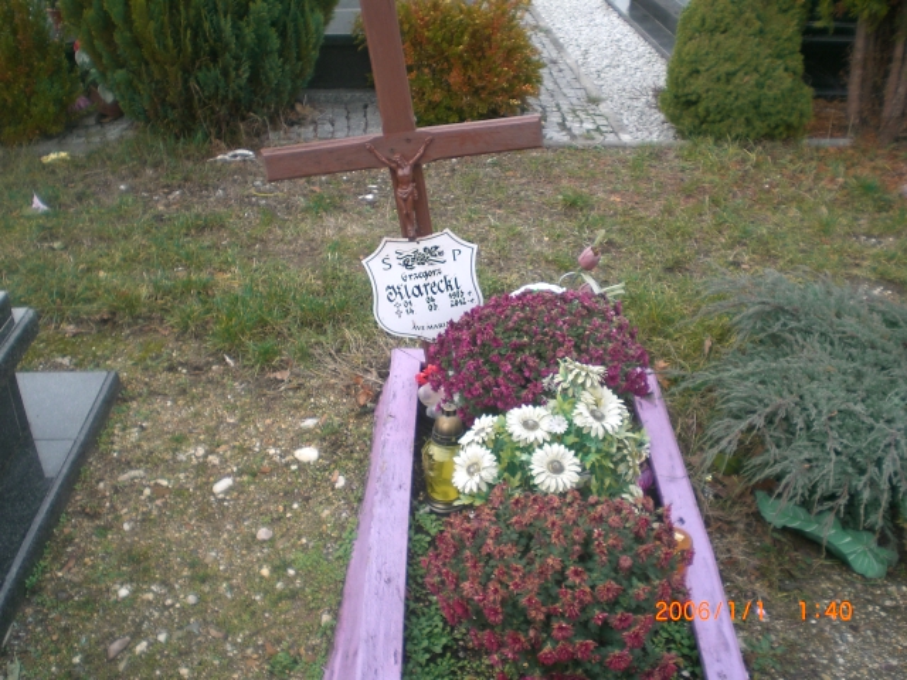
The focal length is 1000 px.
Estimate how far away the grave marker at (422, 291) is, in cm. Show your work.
Edges: (361, 263), (476, 263)
True size parallel to the image plane: about 31.5 cm
Size in pixels = 476 - 361 = 115 px
Distance from the camera = focal length * true size / size in pixels = 1000 * 31.5 / 115 = 273.9 cm
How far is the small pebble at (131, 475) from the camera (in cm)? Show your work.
Edges: (118, 478), (145, 473)
True size parallel to the image plane: about 7.0 cm
Size in pixels = sqrt((145 - 118)^2 + (478 - 473)^2) = 27 px
Distance from the camera = focal length * true size / size in pixels = 1000 * 7.0 / 27 = 259.3 cm
